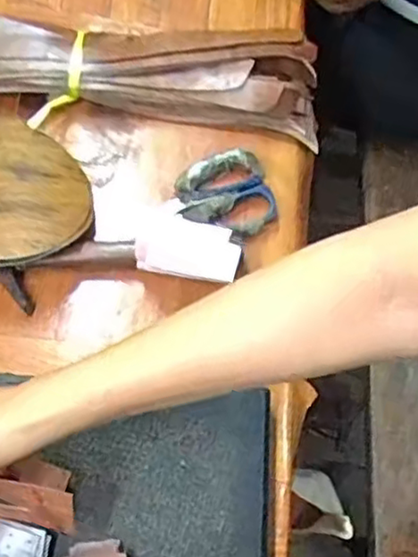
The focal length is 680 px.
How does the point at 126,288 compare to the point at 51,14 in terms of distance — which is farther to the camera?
the point at 51,14

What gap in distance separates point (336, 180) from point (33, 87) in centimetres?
89.6

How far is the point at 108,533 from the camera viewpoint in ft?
1.55

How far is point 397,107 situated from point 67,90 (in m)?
0.53

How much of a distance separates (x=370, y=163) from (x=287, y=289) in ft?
2.17

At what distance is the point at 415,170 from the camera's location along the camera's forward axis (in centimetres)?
96.4

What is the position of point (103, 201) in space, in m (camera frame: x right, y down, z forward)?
(-0.096, -0.069, 0.627)

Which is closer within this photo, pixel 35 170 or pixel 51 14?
pixel 35 170

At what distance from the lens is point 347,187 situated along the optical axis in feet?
4.73

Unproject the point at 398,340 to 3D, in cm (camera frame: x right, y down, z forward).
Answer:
(9.7, 3.2, 34.3)

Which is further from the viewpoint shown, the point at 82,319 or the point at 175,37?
the point at 175,37

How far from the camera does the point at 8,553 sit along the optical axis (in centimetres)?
45.0

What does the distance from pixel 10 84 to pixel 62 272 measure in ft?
0.63

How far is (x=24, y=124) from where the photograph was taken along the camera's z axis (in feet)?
2.12

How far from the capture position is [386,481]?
31.43 inches

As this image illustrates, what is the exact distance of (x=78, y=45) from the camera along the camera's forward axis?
65.1 cm

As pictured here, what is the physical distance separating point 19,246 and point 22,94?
0.647 ft

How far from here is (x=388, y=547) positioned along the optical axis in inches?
29.90

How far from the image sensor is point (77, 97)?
0.66 metres

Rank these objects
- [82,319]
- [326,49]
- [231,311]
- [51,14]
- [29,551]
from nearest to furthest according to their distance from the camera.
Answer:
[231,311] < [29,551] < [82,319] < [51,14] < [326,49]

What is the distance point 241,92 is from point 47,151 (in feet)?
0.61

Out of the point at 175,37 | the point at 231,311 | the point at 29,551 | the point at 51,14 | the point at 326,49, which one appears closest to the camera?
the point at 231,311

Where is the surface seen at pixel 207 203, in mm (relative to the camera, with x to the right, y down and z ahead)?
(-1, -65, 611)
